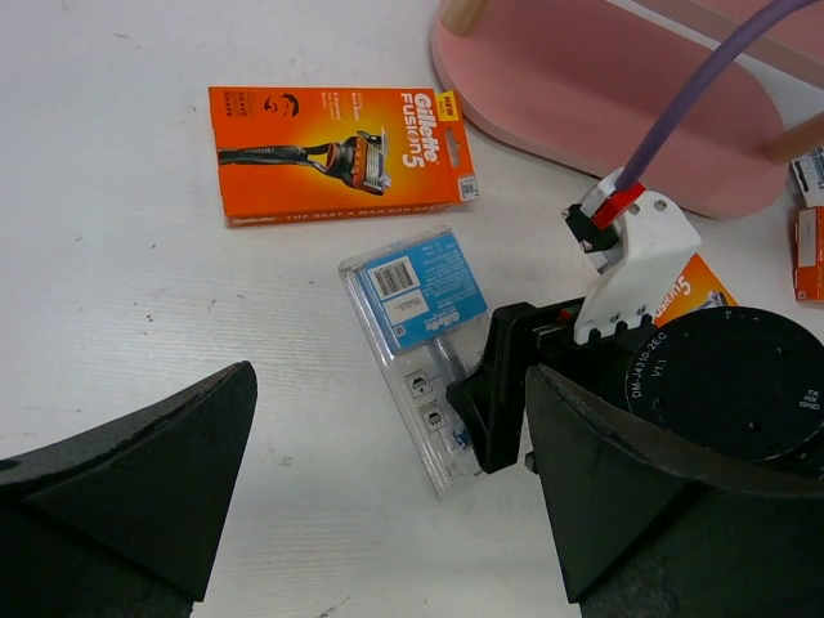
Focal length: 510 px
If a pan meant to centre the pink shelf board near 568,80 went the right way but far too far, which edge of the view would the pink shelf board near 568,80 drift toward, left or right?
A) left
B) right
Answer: A) left
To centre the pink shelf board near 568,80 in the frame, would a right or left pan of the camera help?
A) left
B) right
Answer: B) right
